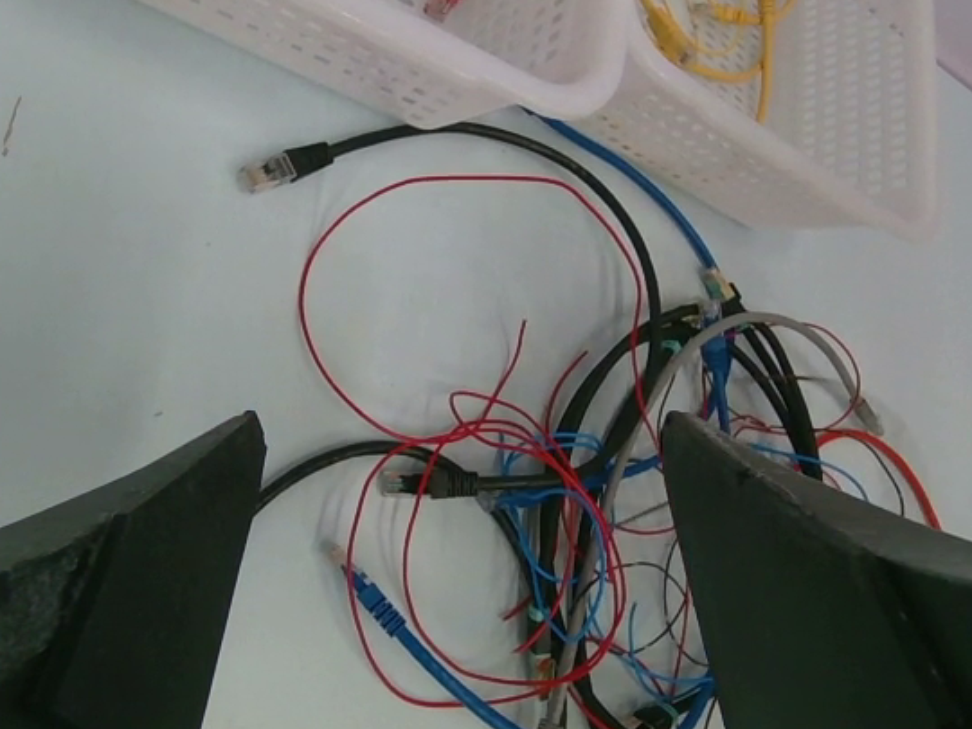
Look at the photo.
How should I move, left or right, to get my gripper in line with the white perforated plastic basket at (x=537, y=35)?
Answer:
Easy: right.
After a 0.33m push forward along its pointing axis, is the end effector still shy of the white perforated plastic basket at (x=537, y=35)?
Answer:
Nope.
